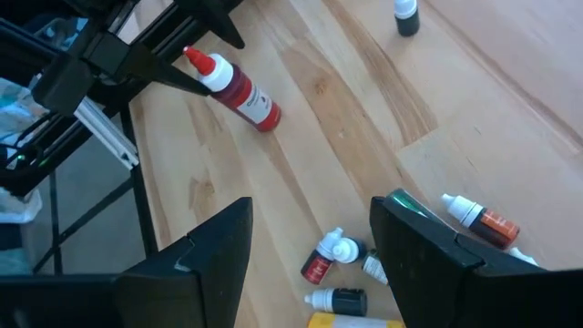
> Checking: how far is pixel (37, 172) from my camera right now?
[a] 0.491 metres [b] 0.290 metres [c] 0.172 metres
[a] 0.491 metres
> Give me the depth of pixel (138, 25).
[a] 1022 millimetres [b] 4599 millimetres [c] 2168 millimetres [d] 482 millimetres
[d] 482 millimetres
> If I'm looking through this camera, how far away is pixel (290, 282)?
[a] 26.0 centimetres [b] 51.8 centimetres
[a] 26.0 centimetres
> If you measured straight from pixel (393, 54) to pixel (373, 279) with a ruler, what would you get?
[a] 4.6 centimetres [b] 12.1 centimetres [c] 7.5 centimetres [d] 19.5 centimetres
[d] 19.5 centimetres
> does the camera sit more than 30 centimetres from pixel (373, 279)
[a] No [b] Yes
[a] No
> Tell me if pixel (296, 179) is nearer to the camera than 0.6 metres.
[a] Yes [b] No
[a] Yes
